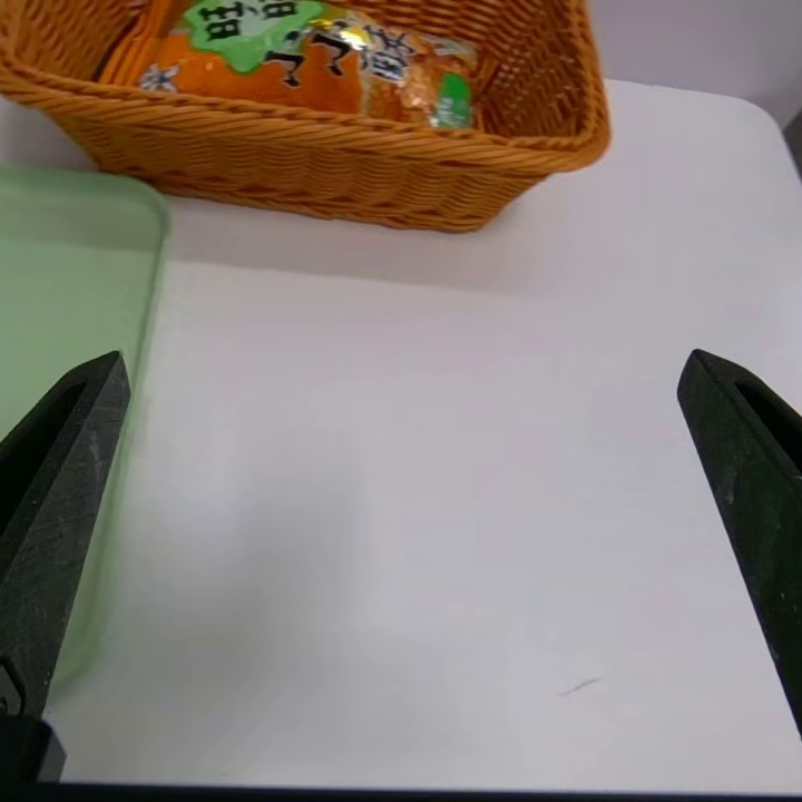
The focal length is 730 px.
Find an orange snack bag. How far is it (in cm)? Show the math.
Position in the image: (305, 54)
Edges: (165, 37), (471, 75)
Size in the image = sqrt((471 - 165)^2 + (75 - 37)^2) = 308 px
Actual size ≈ 16.4 cm
Depth = focal length * actual size / size in the image = 730 * 16.4 / 308 = 38.9 cm
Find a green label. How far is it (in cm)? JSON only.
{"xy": [453, 98], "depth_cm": 38.1}
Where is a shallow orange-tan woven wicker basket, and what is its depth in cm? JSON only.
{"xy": [241, 152], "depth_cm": 35.2}
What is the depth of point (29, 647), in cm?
8.1
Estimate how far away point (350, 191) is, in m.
0.38
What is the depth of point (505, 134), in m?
0.43
